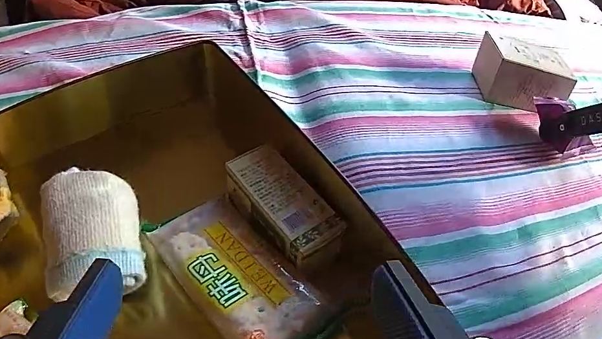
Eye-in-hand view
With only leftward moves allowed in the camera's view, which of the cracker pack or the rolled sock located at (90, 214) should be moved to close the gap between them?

the cracker pack

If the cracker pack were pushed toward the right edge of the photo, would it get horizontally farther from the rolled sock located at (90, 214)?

yes

